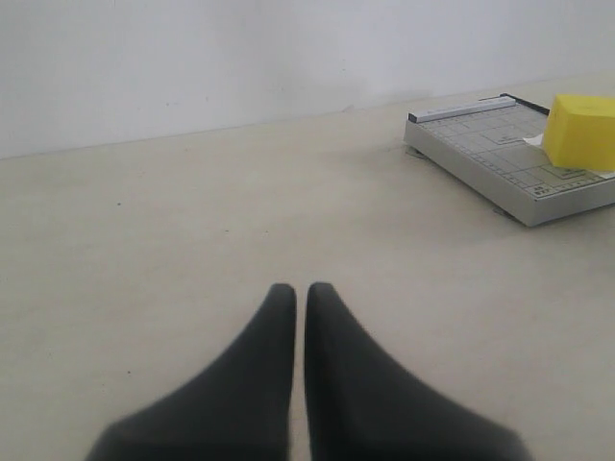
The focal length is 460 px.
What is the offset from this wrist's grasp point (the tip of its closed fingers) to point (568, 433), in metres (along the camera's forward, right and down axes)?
(0.167, 0.166, 0.110)

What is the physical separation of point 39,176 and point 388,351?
0.459 m

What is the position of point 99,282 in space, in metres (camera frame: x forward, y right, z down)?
(0.404, -0.174, 0.063)

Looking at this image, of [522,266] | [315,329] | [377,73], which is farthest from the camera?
[377,73]

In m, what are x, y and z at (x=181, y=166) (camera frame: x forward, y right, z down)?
(0.581, -0.150, -0.054)

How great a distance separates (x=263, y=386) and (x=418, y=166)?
538 mm

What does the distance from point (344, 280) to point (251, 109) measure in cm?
36.7

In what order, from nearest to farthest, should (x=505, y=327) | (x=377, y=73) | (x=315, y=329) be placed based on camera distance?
(x=315, y=329)
(x=505, y=327)
(x=377, y=73)

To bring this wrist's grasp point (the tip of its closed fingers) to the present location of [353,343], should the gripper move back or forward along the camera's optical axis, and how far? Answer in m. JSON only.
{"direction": "back", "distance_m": 0.036}

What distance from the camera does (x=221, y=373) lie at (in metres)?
0.073

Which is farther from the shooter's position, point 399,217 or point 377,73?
point 377,73

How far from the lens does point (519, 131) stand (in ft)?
1.898

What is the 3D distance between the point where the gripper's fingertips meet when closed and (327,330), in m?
0.032

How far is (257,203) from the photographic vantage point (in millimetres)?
512

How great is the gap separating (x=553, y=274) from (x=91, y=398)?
381 mm

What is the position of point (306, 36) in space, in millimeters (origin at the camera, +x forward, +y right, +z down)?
(655, 7, -244)

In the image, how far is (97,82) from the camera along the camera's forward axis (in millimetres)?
590

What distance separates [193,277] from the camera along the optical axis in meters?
0.410

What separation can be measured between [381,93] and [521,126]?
234 mm

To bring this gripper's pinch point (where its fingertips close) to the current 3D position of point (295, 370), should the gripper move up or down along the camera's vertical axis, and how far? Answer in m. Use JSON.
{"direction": "down", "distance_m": 0.085}

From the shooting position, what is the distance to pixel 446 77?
30.76 inches

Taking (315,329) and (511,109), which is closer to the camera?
(315,329)

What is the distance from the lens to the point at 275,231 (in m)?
0.465

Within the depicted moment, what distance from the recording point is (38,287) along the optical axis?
399 millimetres

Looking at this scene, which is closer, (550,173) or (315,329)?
(315,329)

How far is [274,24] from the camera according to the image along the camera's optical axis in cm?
63.1

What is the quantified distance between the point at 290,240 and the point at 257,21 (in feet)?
1.084
